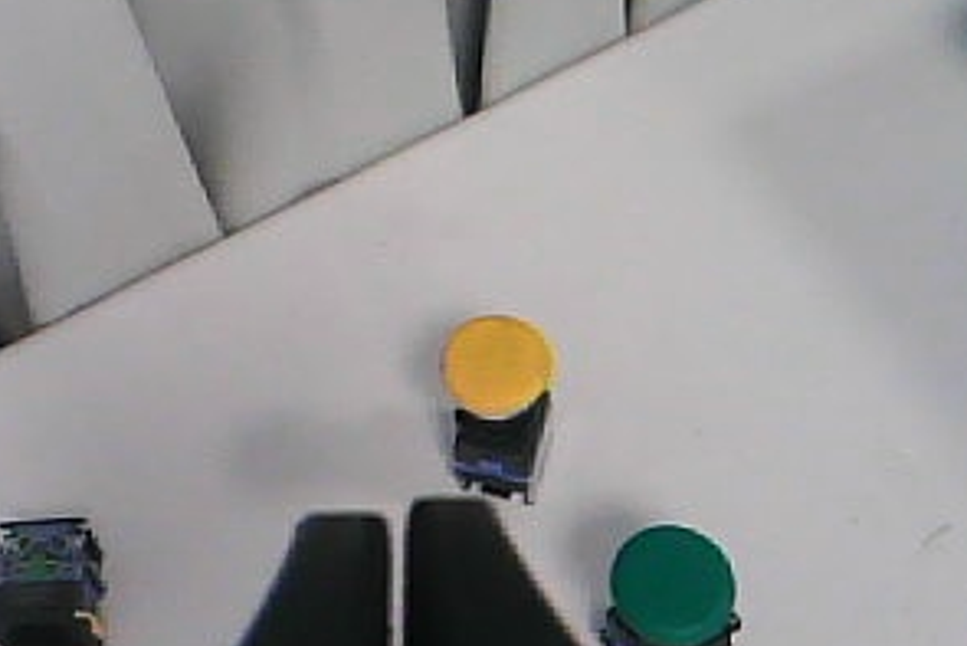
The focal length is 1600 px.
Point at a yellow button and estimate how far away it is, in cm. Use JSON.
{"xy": [499, 362], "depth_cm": 54.3}
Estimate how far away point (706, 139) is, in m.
0.682
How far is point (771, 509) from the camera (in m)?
0.587
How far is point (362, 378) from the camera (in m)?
0.634
